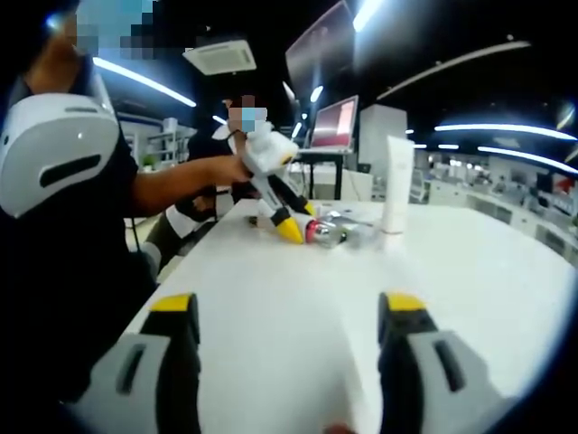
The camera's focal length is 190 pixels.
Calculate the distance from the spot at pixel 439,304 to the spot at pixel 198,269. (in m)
0.312m
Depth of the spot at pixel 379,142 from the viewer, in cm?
427.4cm
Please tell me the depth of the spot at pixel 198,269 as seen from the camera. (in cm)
22.9cm
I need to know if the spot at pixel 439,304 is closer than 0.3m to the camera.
yes
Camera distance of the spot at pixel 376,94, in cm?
361.7cm
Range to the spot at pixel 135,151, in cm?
390.9cm
